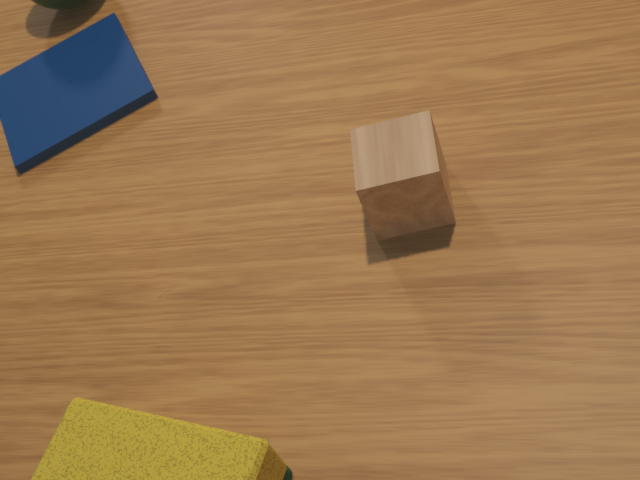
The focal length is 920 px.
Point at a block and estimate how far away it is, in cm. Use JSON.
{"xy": [402, 176], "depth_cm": 38.2}
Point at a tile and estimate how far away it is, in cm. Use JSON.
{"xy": [71, 92], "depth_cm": 53.6}
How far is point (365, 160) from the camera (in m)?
0.39
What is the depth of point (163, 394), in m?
0.40
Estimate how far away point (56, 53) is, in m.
0.56
